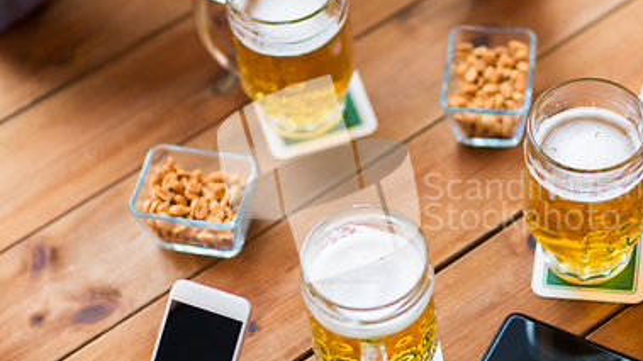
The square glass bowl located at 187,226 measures 3.8 in across.
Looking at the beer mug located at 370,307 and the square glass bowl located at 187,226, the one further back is the square glass bowl.
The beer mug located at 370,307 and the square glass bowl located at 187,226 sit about 9.7 in from each other.
